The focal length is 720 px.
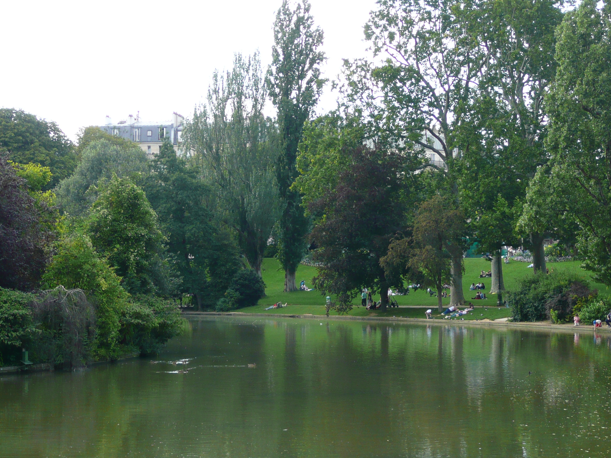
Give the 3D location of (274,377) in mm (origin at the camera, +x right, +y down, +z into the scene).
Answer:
(-862, 4137, 19889)

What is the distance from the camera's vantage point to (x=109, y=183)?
2914 cm

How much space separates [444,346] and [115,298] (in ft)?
42.8

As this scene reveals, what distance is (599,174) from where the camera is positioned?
1397 inches

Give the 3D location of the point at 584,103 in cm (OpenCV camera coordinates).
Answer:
(1318, -594, 3443)

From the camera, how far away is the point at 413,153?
4945cm

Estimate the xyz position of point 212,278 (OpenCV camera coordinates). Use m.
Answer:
(-7.48, 3.95, 57.35)

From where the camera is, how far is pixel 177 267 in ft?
181

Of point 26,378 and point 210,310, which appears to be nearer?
point 26,378

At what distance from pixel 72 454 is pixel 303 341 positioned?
20.7 meters

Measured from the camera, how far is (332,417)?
14190 millimetres

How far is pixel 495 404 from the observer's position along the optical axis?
15533 mm

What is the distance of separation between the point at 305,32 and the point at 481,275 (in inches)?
995

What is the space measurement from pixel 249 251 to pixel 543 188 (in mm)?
28141

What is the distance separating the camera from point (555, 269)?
4037cm

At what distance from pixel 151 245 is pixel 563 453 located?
20280 millimetres

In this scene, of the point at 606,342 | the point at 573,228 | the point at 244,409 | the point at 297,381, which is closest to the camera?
the point at 244,409

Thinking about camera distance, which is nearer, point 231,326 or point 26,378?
point 26,378

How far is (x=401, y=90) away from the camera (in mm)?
47515

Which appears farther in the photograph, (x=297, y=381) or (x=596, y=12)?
(x=596, y=12)

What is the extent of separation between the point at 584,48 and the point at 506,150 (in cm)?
1057

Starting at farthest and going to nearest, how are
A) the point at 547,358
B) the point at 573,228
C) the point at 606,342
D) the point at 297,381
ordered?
the point at 573,228 > the point at 606,342 > the point at 547,358 > the point at 297,381

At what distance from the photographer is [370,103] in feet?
161
